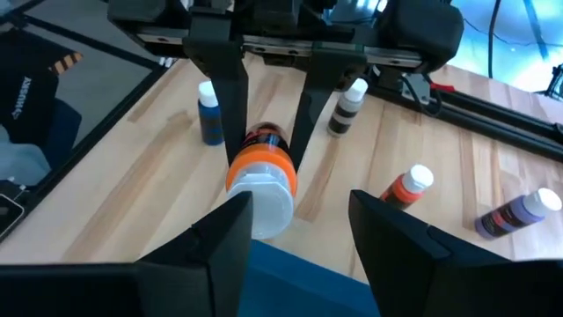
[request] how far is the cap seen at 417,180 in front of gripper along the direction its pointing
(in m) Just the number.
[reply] 0.186
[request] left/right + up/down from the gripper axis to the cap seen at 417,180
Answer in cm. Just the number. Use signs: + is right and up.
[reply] (13.8, -7.8)
